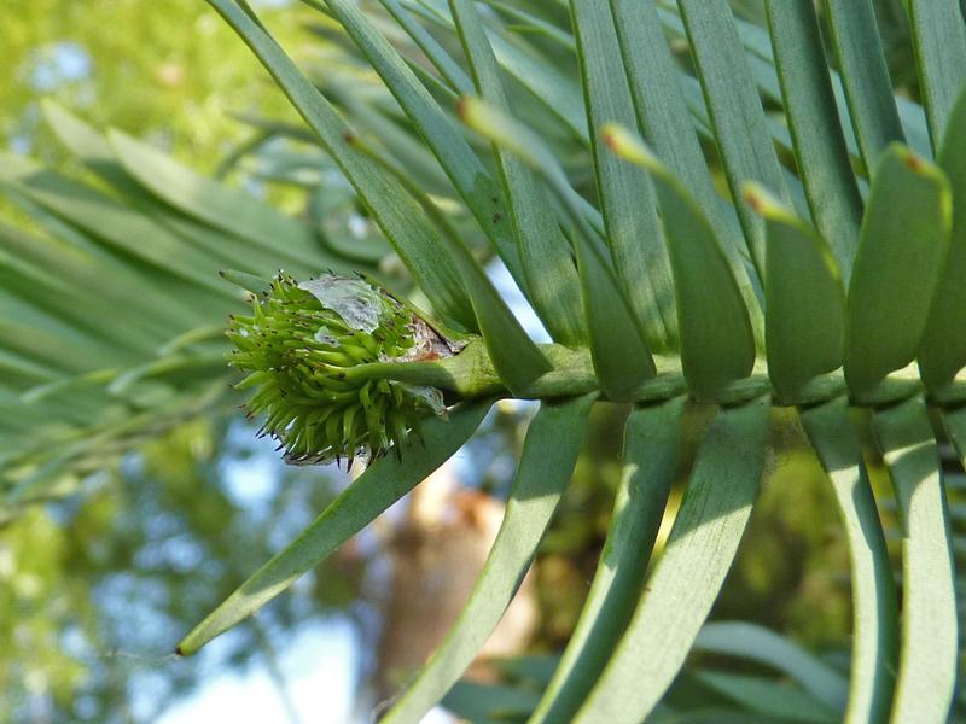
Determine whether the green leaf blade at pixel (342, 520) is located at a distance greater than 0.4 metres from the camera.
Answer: no
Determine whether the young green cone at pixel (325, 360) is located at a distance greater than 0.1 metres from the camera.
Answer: yes
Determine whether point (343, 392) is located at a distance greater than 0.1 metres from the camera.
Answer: yes
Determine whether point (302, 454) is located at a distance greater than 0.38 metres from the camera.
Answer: no
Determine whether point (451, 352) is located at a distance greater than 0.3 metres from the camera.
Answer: no
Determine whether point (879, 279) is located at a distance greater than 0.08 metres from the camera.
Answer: yes
